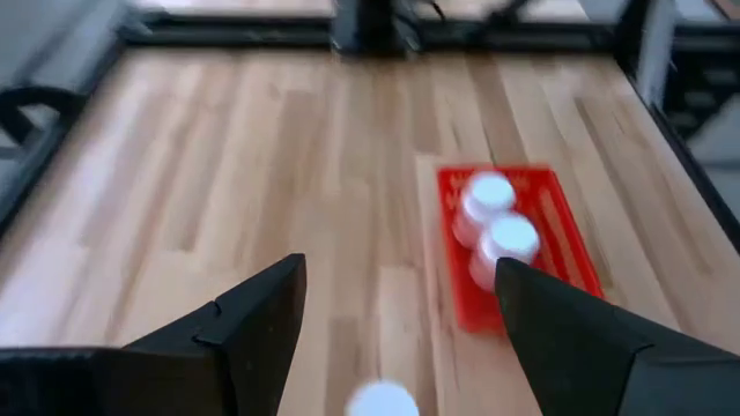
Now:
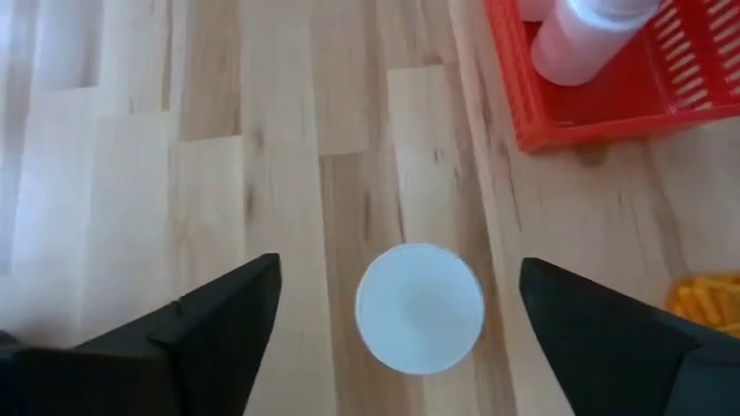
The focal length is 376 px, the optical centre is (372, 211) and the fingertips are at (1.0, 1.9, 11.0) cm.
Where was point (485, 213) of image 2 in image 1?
[435, 375]
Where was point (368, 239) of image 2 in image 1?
[356, 376]
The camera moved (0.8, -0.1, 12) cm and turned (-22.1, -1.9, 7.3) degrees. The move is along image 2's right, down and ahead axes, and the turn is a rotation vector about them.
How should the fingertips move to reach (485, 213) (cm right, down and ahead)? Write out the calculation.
In image 1: (435, 375)
Lens distortion: small
Corrected for the turn = (435, 375) rotated by (22.1, 1.9, -7.3) degrees = (452, 212)
Shift in x = 452 - 485 = -33 px
Pixels from centre = 452 - 372 = 80 px
Depth = (focal length · move right - pixels from centre · move ahead) / shift = (376 · 0.8 - 80 · 12) / (-33) = (300.8 - 960) / (-33) = -659.2 / (-33) = 20.0 cm
Right of the camera = (x - centre x) · depth / focal length = (485 - 372) · 20.0 / 376 = 6.0 cm
Down from the camera = (y - centre y) · depth / focal length = (213 - 211) · 20.0 / 376 = 0.1 cm
From the fingertips = (right, down, depth) - fingertips = (6.0, 0.1, 20.0) - (1.0, 1.9, 11.0) = (5.0, -1.8, 9.0) cm
Between the fingers? no
